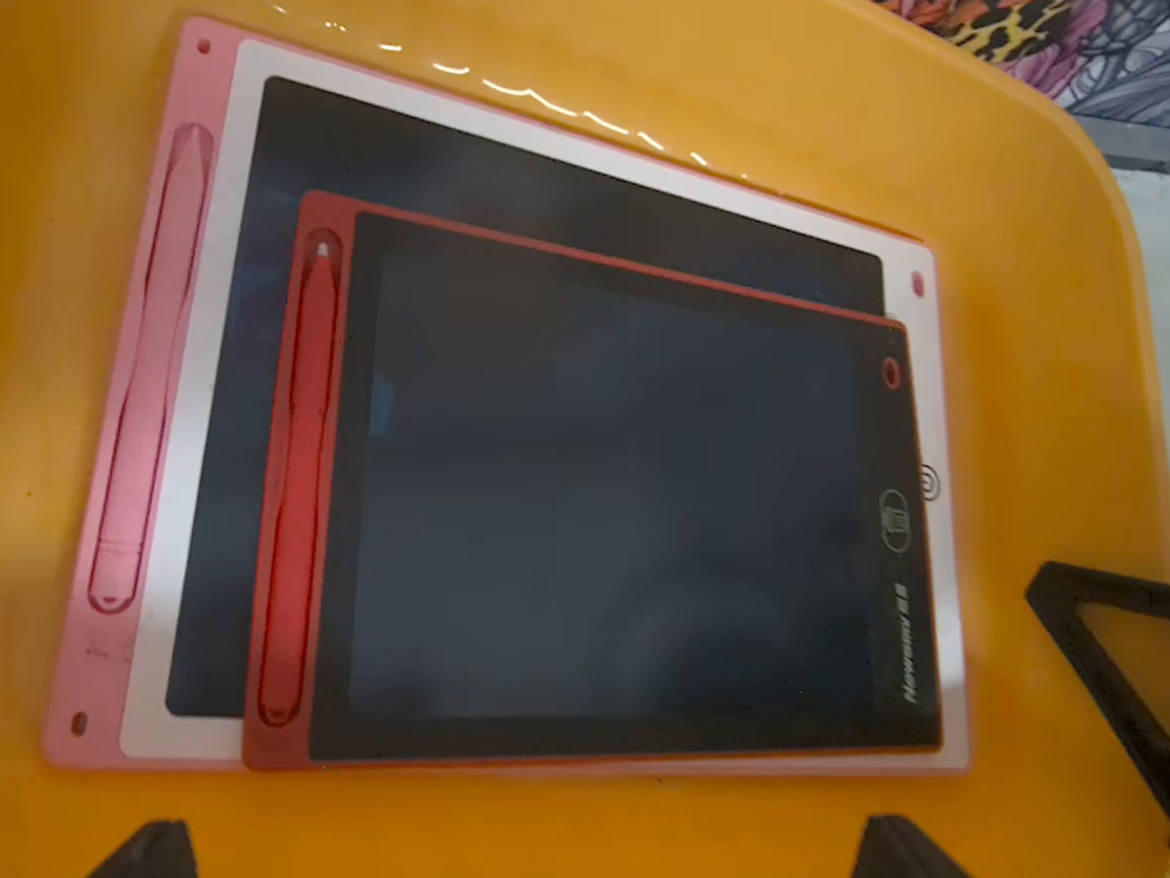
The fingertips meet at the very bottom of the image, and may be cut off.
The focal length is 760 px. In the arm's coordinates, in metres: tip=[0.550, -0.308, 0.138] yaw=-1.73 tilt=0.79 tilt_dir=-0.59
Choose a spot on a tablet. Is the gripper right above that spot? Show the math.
Tablet: at (591, 538)
Going straight down, the gripper lands at: (371, 748)
Error right in the image ≈ 0.062 m
Error up in the image ≈ 0.053 m
Image right, in the arm's axes = (cos(yaw), sin(yaw)) = (cos(-1.73), sin(-1.73)) = (-0.159, -0.987)
Image up, in the arm's axes = (-sin(yaw), cos(yaw)) = (0.987, -0.159)
Move = error right * image right + error up * image up = 0.062 * (-0.159, -0.987) + 0.053 * (0.987, -0.159) = (0.042, -0.070) m
Goal = tip + move = (0.550, -0.308) + (0.042, -0.070) = (0.592, -0.378) m
Length of the move = sqrt(0.042^2 + (-0.070)^2) = 0.082 m
Lined up (within 0.02 m)? 0.082 >= 0.02, so no
